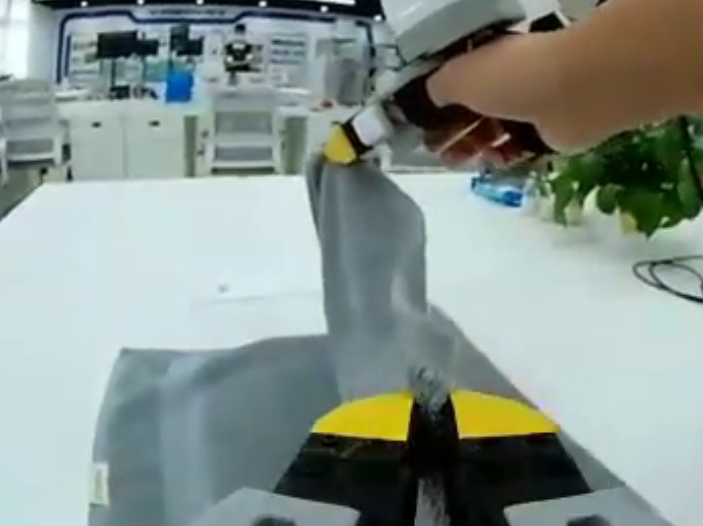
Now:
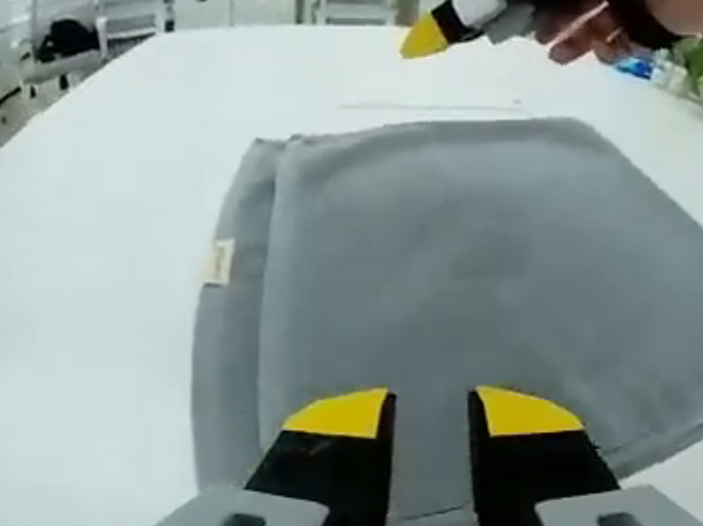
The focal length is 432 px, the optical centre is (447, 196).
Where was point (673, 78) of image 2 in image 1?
[542, 205]
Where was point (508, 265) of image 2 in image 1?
hidden
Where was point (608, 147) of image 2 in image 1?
[451, 325]
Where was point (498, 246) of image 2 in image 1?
hidden
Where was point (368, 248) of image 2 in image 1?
[215, 472]
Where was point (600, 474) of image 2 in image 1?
on the gripper
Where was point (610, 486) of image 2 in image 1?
on the gripper
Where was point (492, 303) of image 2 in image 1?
hidden
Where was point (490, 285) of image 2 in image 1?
hidden
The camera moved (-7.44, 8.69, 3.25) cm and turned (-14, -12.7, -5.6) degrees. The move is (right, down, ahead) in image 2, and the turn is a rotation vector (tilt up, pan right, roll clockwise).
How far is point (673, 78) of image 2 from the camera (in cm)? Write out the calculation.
In image 1: (542, 205)
Lens distortion: too large to triangulate
Estimated depth ≈ 83.9 cm
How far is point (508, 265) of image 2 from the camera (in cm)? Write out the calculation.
In image 1: hidden, so can't triangulate
Estimated depth ≈ 27.8 cm
